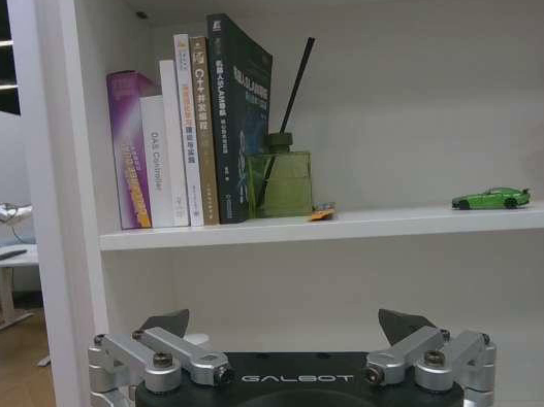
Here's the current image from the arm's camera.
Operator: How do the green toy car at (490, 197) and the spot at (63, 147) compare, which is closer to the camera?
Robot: the green toy car at (490, 197)
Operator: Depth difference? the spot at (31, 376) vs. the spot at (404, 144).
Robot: roughly 174.7 centimetres
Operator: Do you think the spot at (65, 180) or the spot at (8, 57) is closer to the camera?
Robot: the spot at (65, 180)
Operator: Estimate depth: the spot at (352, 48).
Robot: roughly 66.9 centimetres
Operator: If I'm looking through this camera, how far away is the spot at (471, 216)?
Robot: roughly 43.5 centimetres
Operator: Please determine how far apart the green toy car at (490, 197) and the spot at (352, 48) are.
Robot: roughly 33.4 centimetres
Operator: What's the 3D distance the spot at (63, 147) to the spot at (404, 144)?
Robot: roughly 59.9 centimetres
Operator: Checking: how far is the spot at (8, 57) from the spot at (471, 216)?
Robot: roughly 630.6 centimetres
